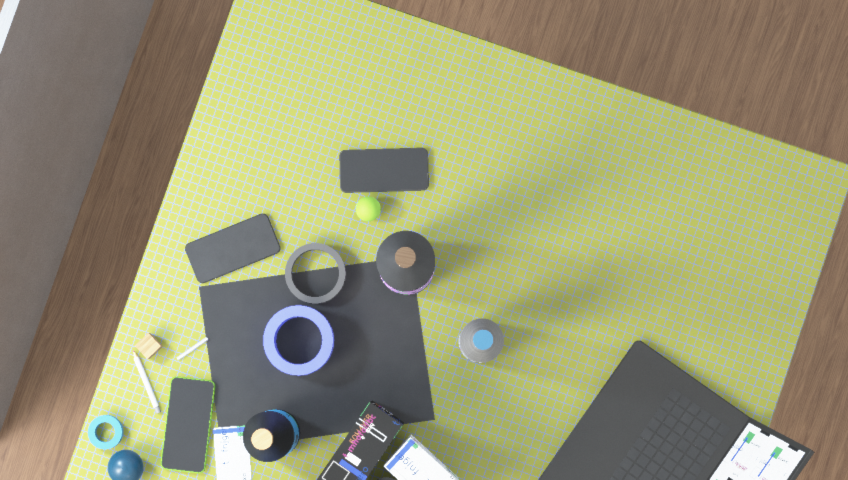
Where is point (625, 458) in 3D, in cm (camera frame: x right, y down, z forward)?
(31.9, 34.6, 331.5)

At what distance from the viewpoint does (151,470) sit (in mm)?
3326

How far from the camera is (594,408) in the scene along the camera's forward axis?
332.0cm

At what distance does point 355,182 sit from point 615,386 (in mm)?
526

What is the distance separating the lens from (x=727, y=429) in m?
3.32

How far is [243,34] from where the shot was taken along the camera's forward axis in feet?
11.06

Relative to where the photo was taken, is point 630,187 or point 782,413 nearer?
point 630,187

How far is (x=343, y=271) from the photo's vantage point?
332.1 centimetres

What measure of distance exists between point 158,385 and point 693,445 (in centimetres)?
85.5

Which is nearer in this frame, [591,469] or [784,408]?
[591,469]

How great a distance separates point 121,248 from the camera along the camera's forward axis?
4135 mm

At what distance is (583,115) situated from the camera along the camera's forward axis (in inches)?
132.36

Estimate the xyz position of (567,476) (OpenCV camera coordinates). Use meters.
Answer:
(0.227, 0.374, 3.314)

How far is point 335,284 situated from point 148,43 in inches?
40.23

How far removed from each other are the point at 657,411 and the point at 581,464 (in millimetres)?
147

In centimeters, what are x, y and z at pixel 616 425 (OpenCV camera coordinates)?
(30.5, 29.4, 331.9)

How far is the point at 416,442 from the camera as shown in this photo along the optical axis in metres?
3.19

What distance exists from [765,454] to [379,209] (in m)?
0.71

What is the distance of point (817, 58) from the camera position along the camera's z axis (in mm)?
4159

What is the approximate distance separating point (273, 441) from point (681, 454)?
26.66 inches
